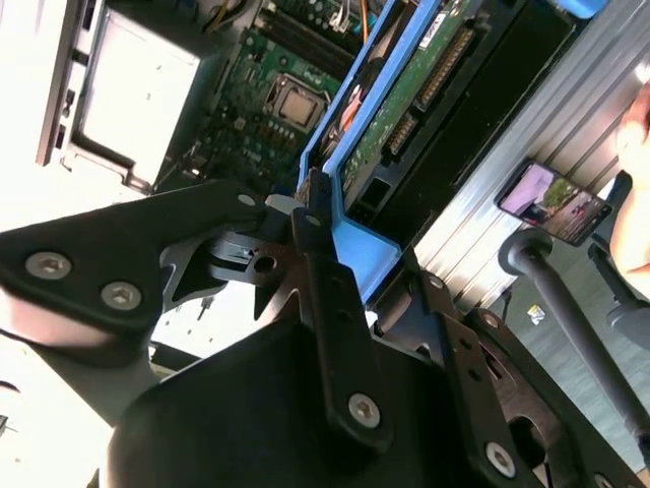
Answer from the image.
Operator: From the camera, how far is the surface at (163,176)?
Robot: 416 mm
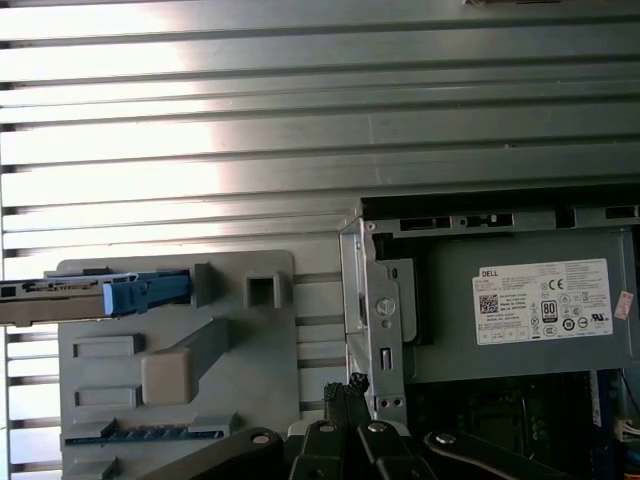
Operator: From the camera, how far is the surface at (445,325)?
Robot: 216 mm
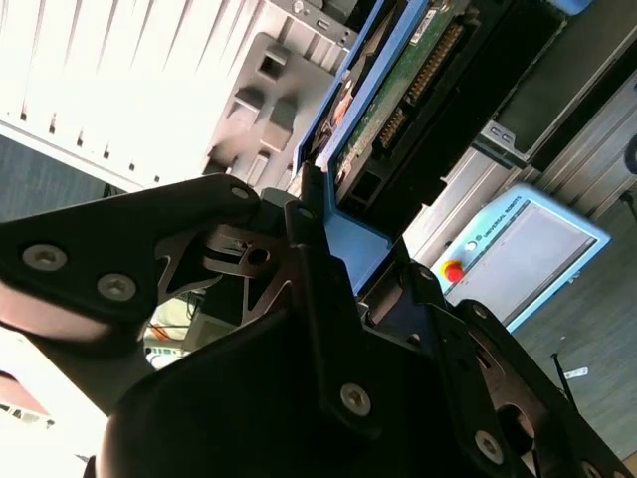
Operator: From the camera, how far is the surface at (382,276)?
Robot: 136 mm
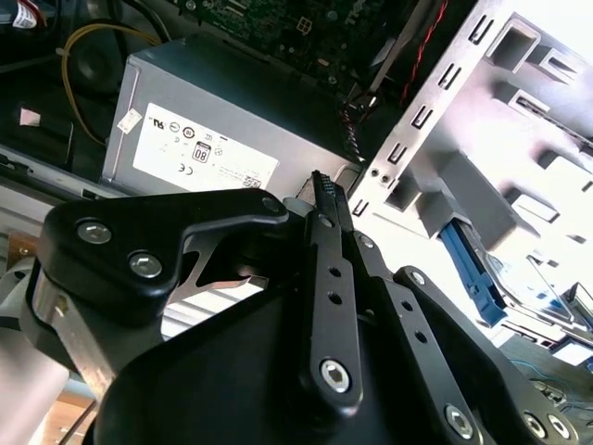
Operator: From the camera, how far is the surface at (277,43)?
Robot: 307 mm
